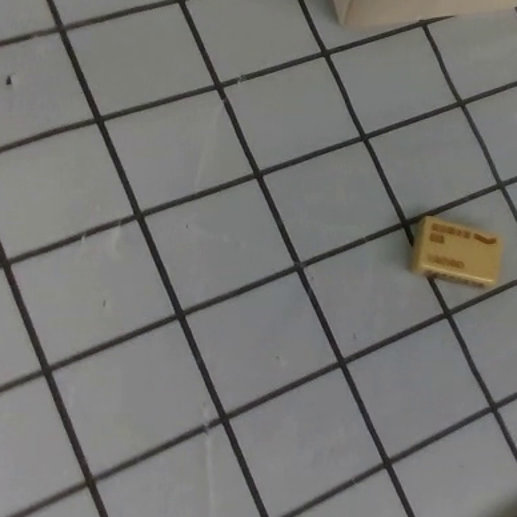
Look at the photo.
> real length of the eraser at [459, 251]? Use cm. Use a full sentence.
From one end to the other, the eraser at [459, 251] is roughly 3.7cm.
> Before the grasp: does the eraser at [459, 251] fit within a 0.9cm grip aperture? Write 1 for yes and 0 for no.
0
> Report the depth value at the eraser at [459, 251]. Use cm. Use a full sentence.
Seen from the camera, the eraser at [459, 251] lies at a depth of 32.7cm.
